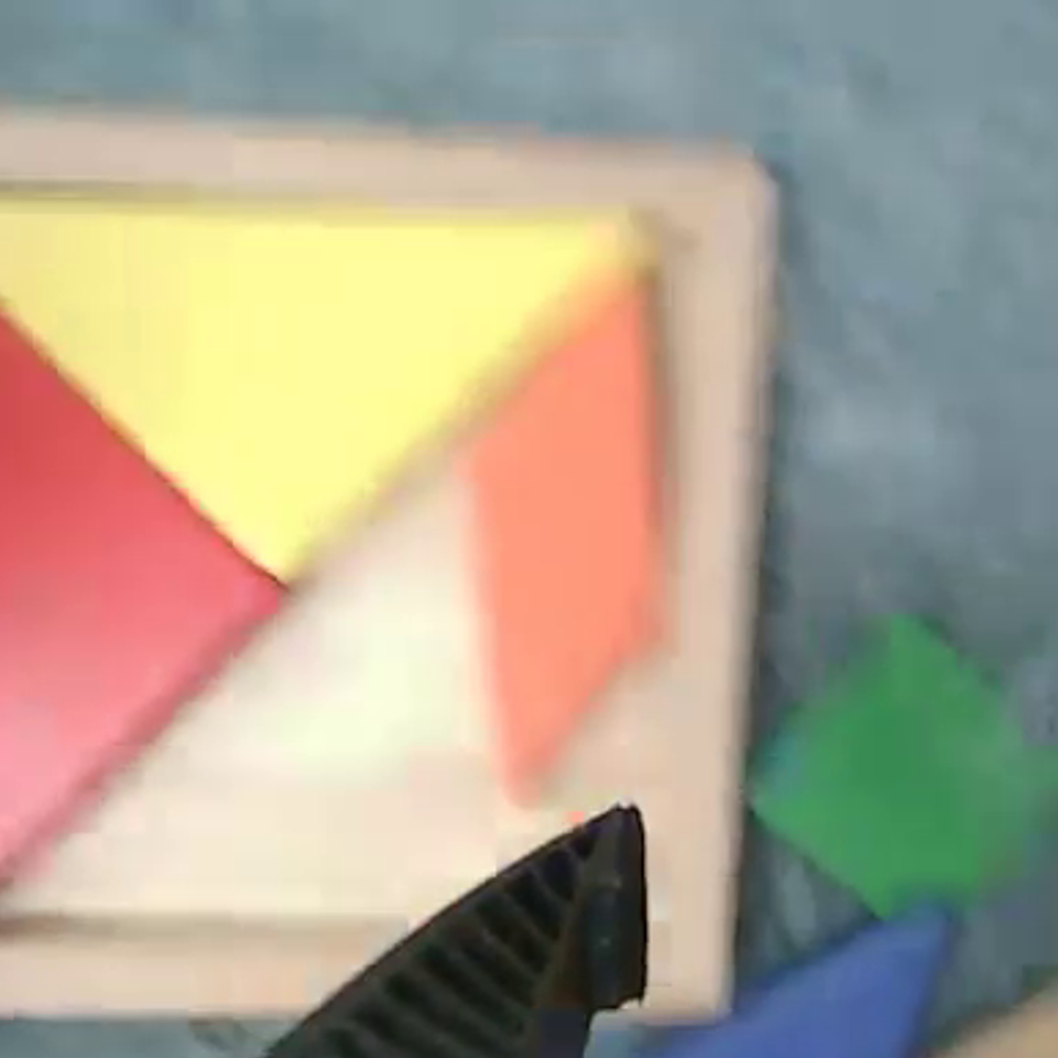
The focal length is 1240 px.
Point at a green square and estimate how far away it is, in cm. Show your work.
Position in the image: (908, 766)
Edge pixels: (831, 876), (998, 686)
Apparent size = √((998 - 831)² + (876 - 686)²) = 253 px
True size ≈ 3.6 cm
Depth = focal length · true size / apparent size = 1240 · 3.6 / 253 = 17.6 cm
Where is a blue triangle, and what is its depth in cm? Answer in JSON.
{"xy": [785, 1053], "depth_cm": 18.1}
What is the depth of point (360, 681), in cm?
17.8
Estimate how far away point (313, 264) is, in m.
0.167
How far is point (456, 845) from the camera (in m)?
0.181
